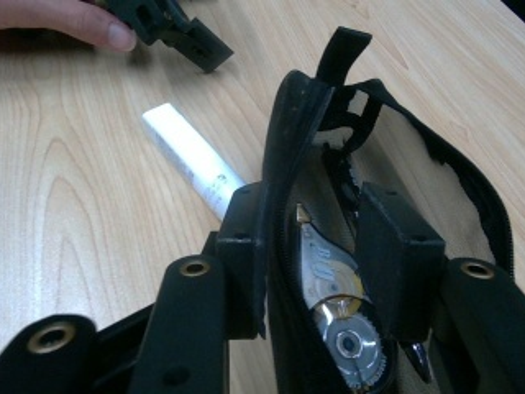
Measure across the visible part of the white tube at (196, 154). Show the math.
Actual size ≈ 2.1 cm
Opposite edges: (179, 169), (208, 145)
Size in the image = √((208 - 179)² + (169 - 145)²) = 38 px
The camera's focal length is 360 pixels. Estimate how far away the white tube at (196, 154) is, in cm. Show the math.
Distance = focal length · actual size / size in the image = 360 · 2.1 / 38 = 19.9 cm
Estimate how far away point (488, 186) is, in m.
0.140
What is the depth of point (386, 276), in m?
0.084
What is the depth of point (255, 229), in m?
0.079
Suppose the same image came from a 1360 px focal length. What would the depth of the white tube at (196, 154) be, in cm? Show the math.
Distance = focal length · actual size / size in the image = 1360 · 2.1 / 38 = 75.2 cm
